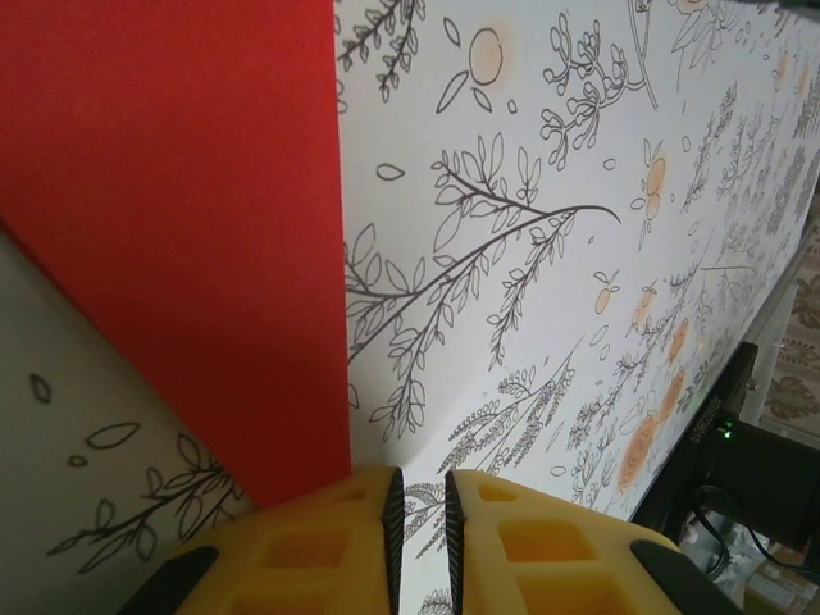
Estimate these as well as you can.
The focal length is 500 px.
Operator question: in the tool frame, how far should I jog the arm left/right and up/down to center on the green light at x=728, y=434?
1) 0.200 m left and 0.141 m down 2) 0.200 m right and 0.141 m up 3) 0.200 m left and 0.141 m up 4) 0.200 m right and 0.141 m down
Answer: 4)
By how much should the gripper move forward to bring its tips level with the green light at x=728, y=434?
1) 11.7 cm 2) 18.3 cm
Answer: 2)
